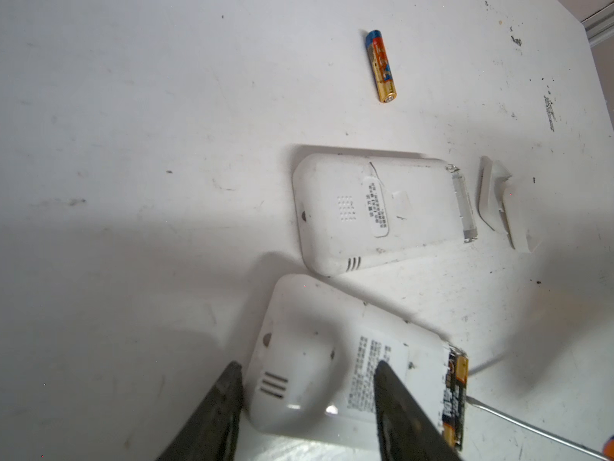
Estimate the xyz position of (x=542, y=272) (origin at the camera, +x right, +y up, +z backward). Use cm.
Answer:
(21.5, -3.6, -23.7)

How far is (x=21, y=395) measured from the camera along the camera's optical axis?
75 mm

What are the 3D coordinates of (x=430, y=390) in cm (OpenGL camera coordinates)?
(5.9, -7.2, -12.6)

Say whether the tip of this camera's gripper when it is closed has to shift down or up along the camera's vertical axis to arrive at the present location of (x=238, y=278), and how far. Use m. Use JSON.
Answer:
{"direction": "up", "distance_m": 0.030}

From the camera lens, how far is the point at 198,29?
11.5 centimetres

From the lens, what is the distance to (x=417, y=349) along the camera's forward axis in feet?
0.410

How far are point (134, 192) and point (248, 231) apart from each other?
0.044 meters

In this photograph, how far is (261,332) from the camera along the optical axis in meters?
0.102

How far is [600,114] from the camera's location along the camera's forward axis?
1.435 ft

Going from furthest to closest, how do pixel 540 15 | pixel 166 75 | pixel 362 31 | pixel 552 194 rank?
pixel 540 15 → pixel 552 194 → pixel 362 31 → pixel 166 75

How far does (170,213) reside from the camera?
9.8 centimetres

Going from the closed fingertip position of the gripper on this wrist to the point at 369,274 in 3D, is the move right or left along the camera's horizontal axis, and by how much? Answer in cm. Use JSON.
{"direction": "right", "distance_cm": 3.4}

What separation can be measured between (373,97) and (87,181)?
154mm

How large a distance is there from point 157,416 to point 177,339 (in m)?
0.023

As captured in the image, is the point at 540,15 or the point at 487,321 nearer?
the point at 487,321

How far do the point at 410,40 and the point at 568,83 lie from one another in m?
0.367

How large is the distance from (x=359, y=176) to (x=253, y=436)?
11.3cm

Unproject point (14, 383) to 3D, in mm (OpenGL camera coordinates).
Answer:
(-83, -40, -74)

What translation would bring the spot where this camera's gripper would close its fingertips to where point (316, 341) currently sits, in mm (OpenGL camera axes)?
(4, 9, -5)

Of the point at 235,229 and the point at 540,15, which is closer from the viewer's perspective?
the point at 235,229

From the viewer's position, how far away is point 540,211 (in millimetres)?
258

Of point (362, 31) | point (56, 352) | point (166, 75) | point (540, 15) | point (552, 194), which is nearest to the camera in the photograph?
point (56, 352)

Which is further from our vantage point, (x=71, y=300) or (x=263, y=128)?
(x=263, y=128)

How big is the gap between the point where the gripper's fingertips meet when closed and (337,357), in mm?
15

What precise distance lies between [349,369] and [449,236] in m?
0.094

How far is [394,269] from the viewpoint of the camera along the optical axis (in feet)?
0.490

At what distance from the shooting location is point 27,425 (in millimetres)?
75
